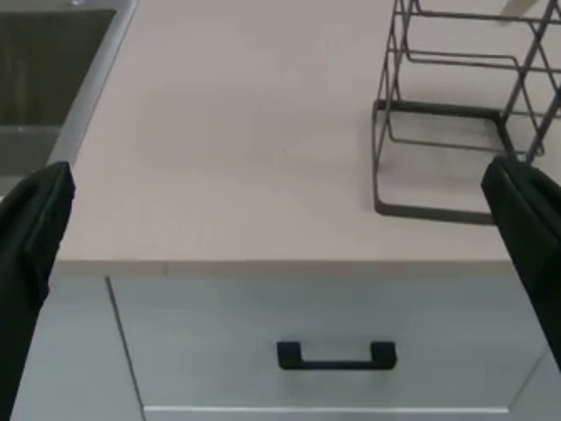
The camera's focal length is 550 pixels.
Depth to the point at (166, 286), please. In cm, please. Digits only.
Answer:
42.0
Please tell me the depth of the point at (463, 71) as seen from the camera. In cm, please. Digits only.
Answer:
60.4
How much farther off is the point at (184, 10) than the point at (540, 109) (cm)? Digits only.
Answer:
15.2
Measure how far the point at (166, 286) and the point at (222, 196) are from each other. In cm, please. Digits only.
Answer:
8.4
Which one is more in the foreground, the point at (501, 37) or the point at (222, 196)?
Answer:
point at (222, 196)
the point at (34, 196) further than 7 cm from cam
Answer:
yes
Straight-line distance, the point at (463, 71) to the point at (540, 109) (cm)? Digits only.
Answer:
9.3
